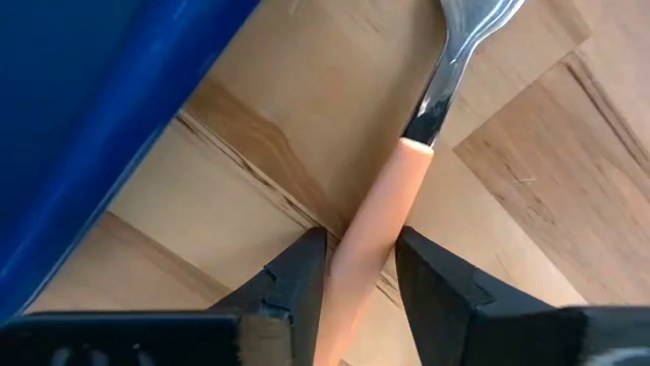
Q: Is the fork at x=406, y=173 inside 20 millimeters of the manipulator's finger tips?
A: nope
